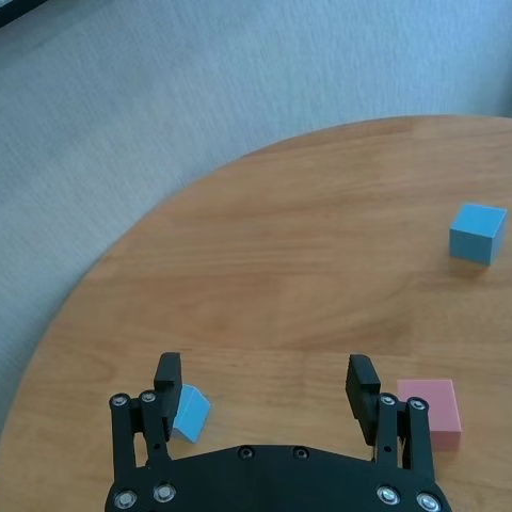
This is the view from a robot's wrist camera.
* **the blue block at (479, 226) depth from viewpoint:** 302mm.
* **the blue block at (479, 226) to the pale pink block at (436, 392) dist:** 134mm.
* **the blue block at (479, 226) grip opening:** 40mm.
